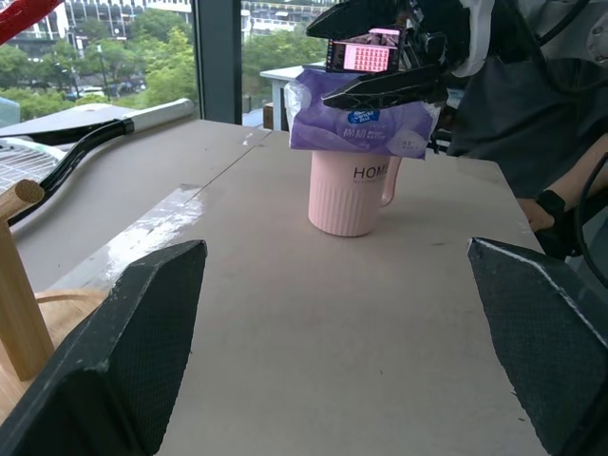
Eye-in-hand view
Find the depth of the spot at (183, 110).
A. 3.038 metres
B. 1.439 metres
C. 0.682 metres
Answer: C. 0.682 metres
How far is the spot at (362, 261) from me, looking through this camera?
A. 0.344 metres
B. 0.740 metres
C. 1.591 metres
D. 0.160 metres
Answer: A. 0.344 metres
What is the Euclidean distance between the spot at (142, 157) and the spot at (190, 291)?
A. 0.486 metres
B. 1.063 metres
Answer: A. 0.486 metres
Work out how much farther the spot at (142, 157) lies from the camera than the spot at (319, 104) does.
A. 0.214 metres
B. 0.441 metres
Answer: A. 0.214 metres
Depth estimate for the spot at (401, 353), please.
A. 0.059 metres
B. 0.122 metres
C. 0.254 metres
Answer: C. 0.254 metres
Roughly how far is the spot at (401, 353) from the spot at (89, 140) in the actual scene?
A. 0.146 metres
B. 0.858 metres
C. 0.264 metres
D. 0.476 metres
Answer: D. 0.476 metres
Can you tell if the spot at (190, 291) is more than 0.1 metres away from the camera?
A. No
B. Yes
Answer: A. No
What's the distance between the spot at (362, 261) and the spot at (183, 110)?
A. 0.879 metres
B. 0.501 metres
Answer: B. 0.501 metres
